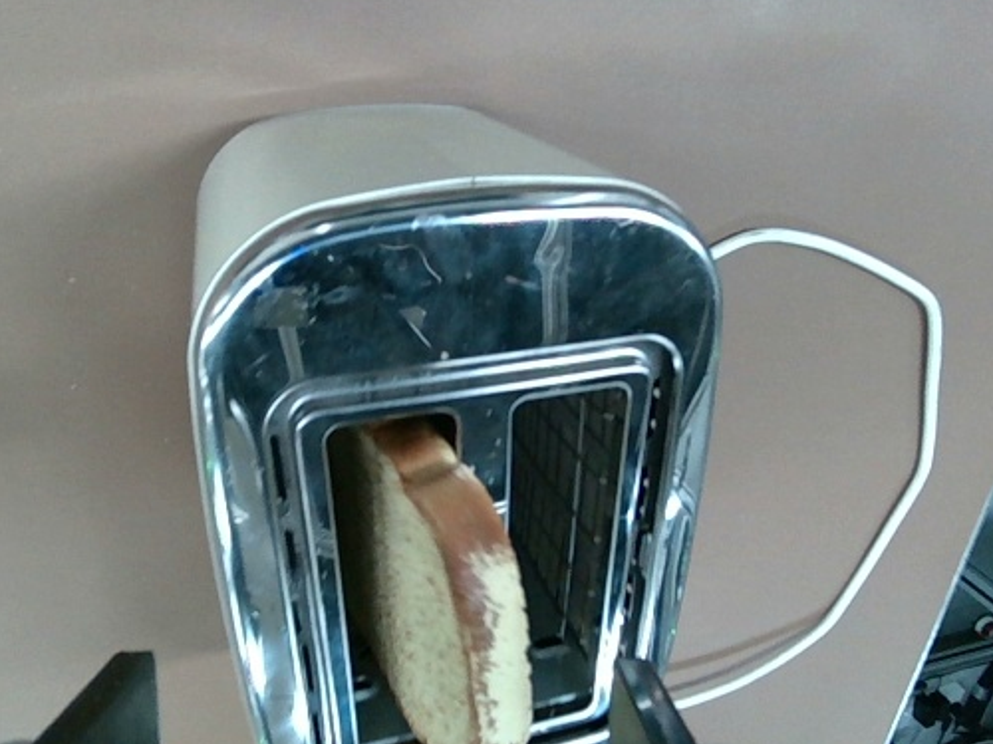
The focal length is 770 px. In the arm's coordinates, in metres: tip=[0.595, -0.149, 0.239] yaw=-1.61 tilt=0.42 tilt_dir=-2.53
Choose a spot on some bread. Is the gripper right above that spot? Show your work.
Bread: at (433, 598)
Spot straight below the gripper: (343, 513)
Gap right in the image ≈ 0.018 m
Gap up in the image ≈ -0.012 m
Image right, in the arm's axes = (cos(yaw), sin(yaw)) = (cos(-1.61), sin(-1.61)) = (-0.039, -0.999)
Image up, in the arm's axes = (-sin(yaw), cos(yaw)) = (0.999, -0.039)
Move = gap right × image right + gap up × image up = 0.018 × (-0.039, -0.999) + (-0.012) × (0.999, -0.039) = (-0.013, -0.018) m
Goal = tip + move = (0.595, -0.149) + (-0.013, -0.018) = (0.582, -0.167) m
Distance to move = √((-0.013)² + (-0.018)²) = 0.022 m
Lined up (within 0.02 m)? 0.022 ≥ 0.02, so no
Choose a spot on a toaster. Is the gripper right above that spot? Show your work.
Toaster: at (398, 175)
Spot straight below the gripper: (343, 513)
Gap right in the image ≈ 0.022 m
Gap up in the image ≈ 0.090 m
Image right, in the arm's axes = (cos(yaw), sin(yaw)) = (cos(-1.61), sin(-1.61)) = (-0.039, -0.999)
Image up, in the arm's axes = (-sin(yaw), cos(yaw)) = (0.999, -0.039)
Move = gap right × image right + gap up × image up = 0.022 × (-0.039, -0.999) + 0.090 × (0.999, -0.039) = (0.089, -0.025) m
Goal = tip + move = (0.595, -0.149) + (0.089, -0.025) = (0.684, -0.174) m
Distance to move = √(0.089² + (-0.025)²) = 0.092 m
Lined up (within 0.02 m)? 0.092 ≥ 0.02, so no
